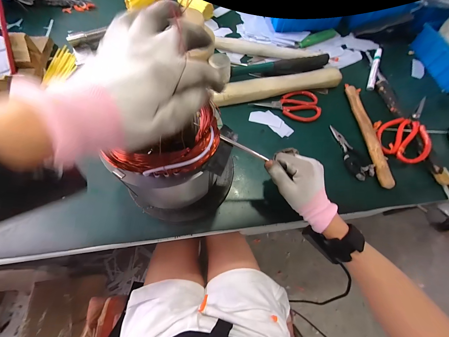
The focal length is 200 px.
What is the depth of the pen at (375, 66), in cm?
50.9
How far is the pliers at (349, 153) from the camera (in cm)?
41.9
